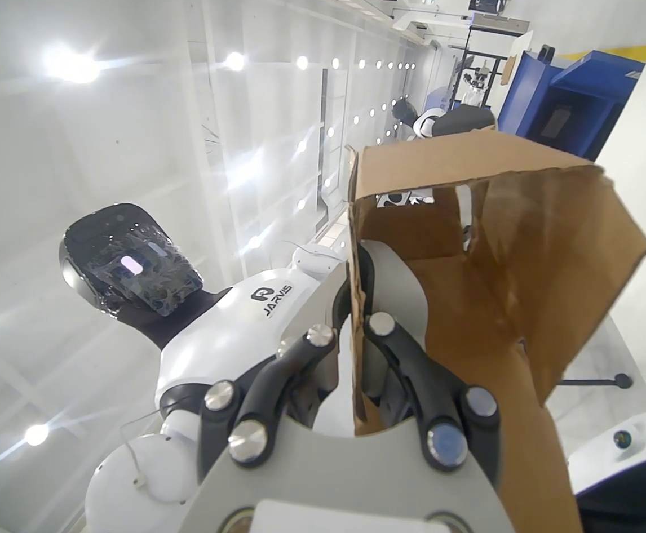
Question: What's the depth of the spot at pixel <132, 17> in this frame? Measure in metres. Return JSON.
Answer: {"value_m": 2.9}

Question: For this image, determine the depth of the spot at pixel <203, 157>. Measure in metres. Return JSON.
Answer: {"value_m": 4.0}

Question: Work out how far the spot at pixel <176, 140> is from the spot at pixel <268, 442>. Measure in metres. Return JSON.
Answer: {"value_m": 4.5}

Question: I'd like the distance from the camera to the spot at pixel <106, 224>. Measure in metres. Return JSON.
Answer: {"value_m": 0.4}

Question: Where along the depth axis is the spot at pixel <176, 140>, counting from the camera? Measure in metres. Return JSON.
Answer: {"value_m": 3.7}

Question: How far does the spot at pixel <161, 56> lie from the point of view of this shot? Measure in metres. Return JSON.
Answer: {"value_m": 3.3}

Question: The spot at pixel <91, 518>: less than 0.1 metres from camera? Return JSON.
Answer: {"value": false}

